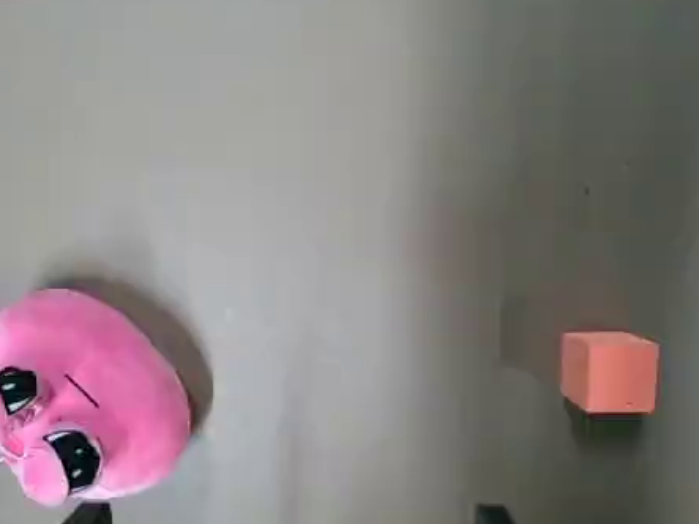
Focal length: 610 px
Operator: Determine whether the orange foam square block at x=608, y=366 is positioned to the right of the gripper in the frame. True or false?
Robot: True
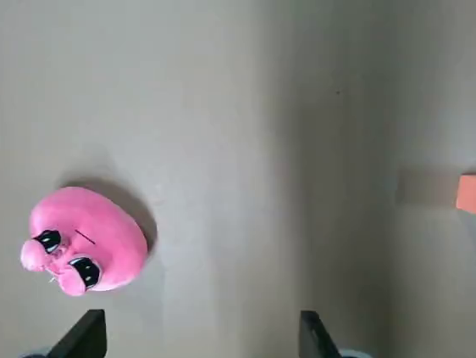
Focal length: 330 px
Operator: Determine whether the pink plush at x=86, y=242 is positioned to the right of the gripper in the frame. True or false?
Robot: False
